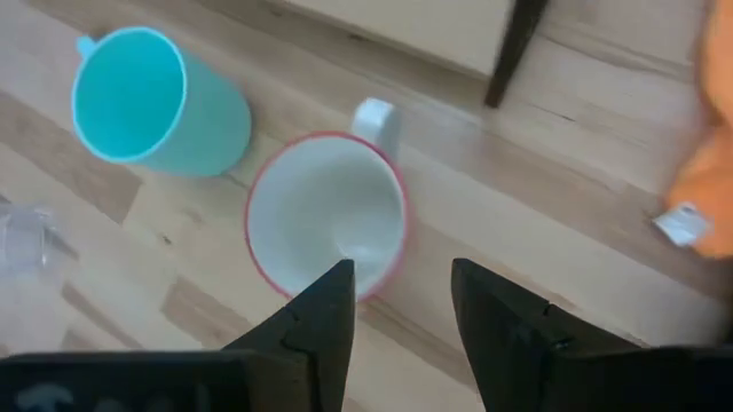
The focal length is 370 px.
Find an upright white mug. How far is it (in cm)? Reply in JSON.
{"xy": [326, 218], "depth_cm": 19.6}
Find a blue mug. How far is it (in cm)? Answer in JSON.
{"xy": [155, 103], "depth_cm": 27.9}
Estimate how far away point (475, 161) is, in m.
0.267
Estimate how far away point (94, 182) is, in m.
0.343
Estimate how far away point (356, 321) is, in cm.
27.8
